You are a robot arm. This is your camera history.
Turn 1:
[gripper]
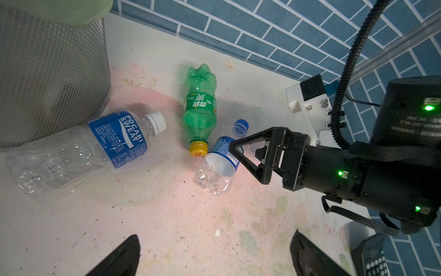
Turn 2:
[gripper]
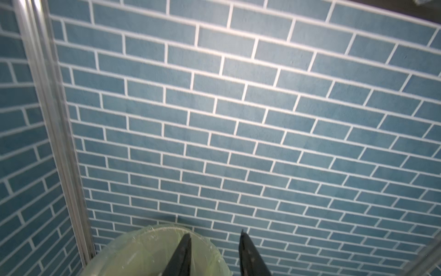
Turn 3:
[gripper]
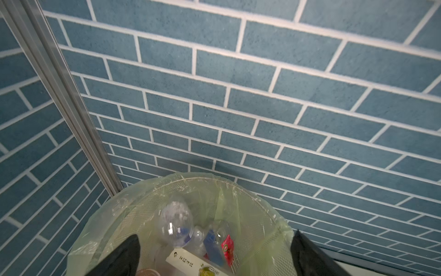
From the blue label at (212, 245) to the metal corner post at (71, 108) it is 40 centimetres.
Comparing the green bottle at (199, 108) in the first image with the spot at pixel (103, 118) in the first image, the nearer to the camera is the spot at pixel (103, 118) in the first image.
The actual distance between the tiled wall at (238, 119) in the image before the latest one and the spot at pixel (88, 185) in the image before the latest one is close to 50 centimetres.
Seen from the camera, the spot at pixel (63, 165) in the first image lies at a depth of 16 centimetres.
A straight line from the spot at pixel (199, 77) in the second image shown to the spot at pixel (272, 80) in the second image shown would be 17 centimetres long.
